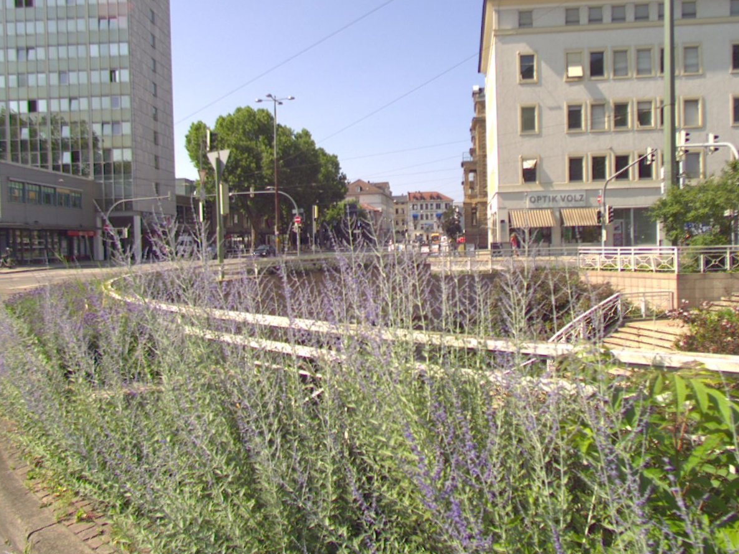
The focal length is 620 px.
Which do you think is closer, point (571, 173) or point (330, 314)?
point (330, 314)

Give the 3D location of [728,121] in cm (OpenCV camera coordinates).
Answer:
(2535, -1070, 4449)

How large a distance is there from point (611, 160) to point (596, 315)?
27607mm

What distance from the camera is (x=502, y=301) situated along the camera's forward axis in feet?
75.2

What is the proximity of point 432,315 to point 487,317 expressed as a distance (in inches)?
79.2

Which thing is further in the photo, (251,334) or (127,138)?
(127,138)

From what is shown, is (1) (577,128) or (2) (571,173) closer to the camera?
(2) (571,173)

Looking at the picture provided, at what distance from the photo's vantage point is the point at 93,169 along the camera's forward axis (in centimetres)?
6528

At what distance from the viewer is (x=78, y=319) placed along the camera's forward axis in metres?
4.37

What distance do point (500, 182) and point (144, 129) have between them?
42182 mm

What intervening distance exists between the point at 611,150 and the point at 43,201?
4871 cm

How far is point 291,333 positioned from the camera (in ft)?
63.0

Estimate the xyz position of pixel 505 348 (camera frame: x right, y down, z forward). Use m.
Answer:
(4.76, 2.43, 22.14)

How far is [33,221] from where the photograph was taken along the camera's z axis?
5422 centimetres

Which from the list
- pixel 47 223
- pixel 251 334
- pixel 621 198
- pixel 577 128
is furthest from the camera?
pixel 47 223

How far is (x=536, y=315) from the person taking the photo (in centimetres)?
2117

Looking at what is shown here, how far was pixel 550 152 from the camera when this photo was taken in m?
45.2

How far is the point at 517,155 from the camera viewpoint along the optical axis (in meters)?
45.3

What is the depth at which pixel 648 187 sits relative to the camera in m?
44.9

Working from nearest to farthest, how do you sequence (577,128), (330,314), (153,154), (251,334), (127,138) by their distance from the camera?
(251,334), (330,314), (577,128), (127,138), (153,154)

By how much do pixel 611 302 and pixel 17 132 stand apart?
65651 mm

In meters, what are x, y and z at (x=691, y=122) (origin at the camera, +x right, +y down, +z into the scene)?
(22.96, -10.72, 44.77)

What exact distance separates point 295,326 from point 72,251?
52.3 meters
